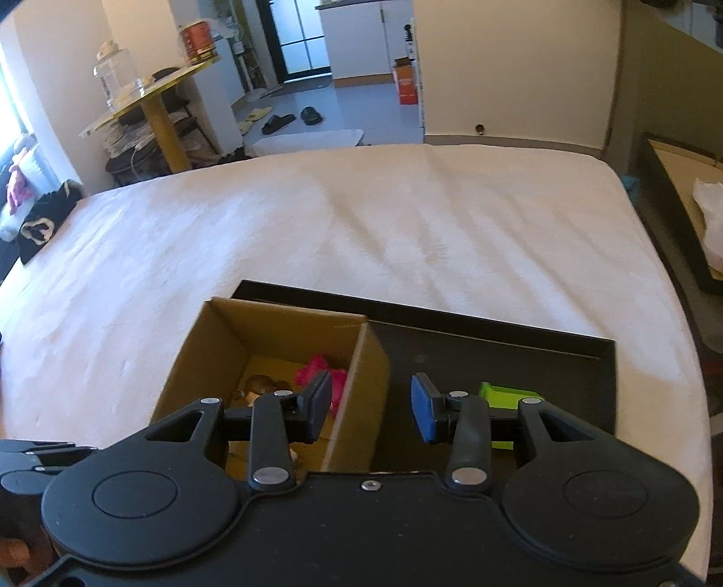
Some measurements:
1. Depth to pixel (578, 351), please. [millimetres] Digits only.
285
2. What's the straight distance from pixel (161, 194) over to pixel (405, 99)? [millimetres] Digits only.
1755
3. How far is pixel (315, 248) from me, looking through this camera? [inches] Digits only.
17.9
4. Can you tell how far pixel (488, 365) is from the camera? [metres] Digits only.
0.304
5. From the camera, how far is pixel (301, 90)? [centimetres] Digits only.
251.2
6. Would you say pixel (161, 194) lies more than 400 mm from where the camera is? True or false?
True
